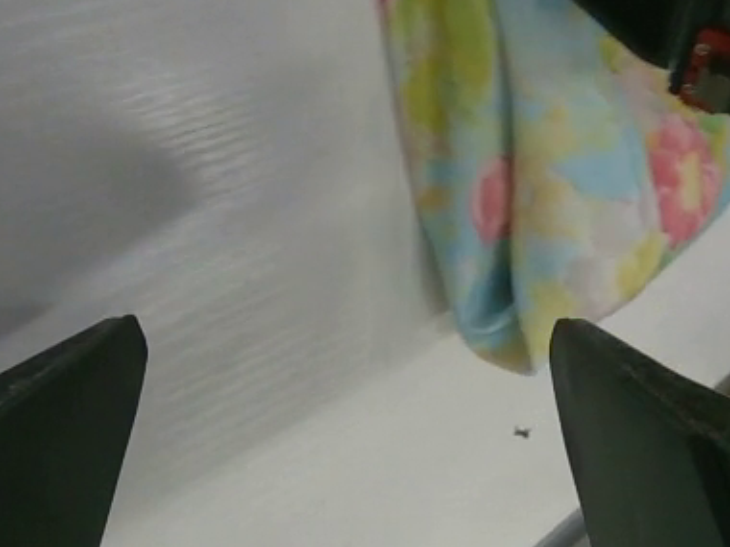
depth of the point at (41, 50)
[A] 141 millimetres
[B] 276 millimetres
A

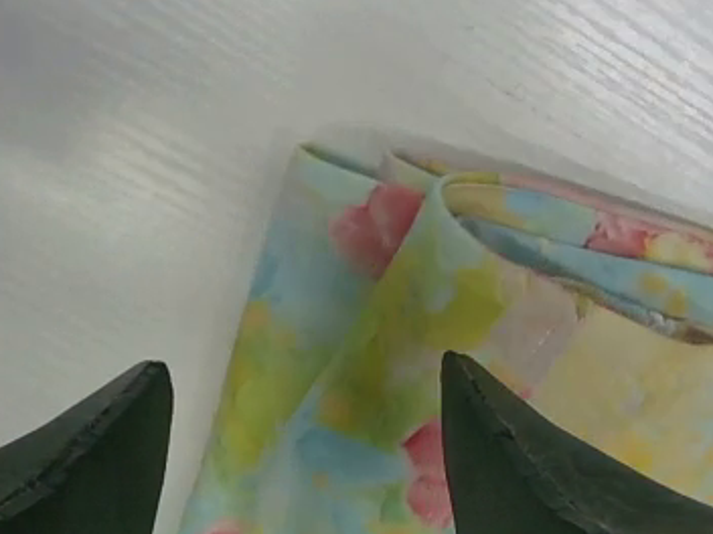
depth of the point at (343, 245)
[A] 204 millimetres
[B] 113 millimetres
A

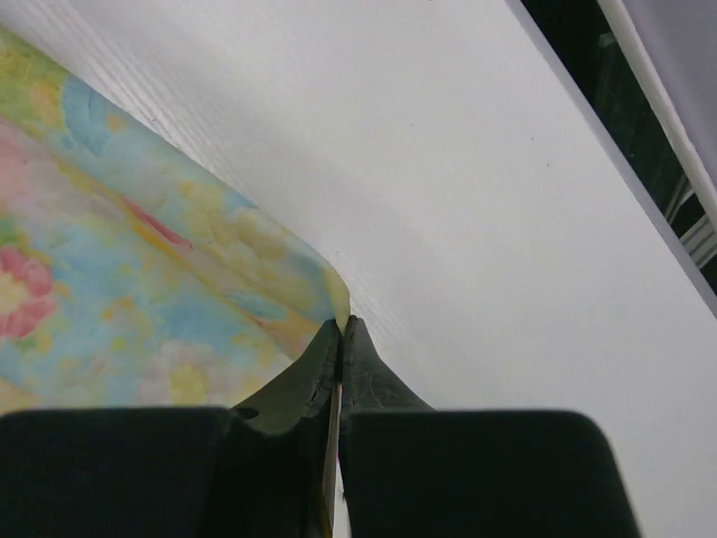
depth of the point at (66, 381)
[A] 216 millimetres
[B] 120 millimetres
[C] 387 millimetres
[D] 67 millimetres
A

